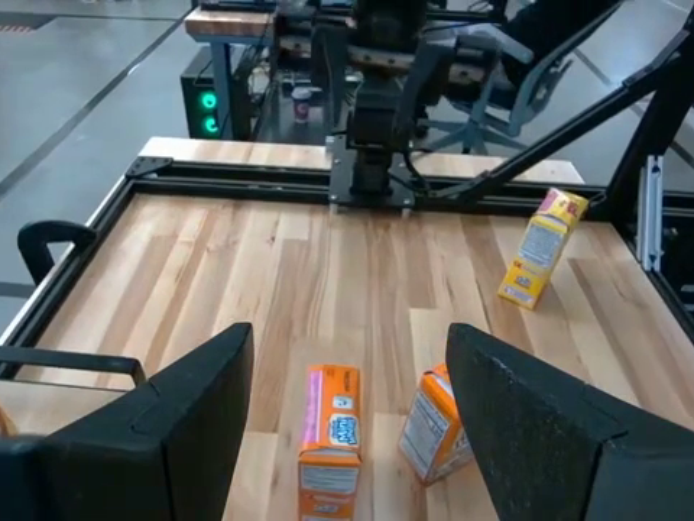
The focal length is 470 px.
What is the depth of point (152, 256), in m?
0.621
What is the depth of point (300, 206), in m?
0.717
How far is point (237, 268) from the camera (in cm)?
60.7
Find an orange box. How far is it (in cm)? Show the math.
Pixel: (331, 453)
Opposite edges: (302, 442), (359, 442)
Apparent size = 359 − 302 = 57 px
True size ≈ 3.6 cm
Distance from the camera = focal length × true size / apparent size = 470 × 3.6 / 57 = 29.7 cm
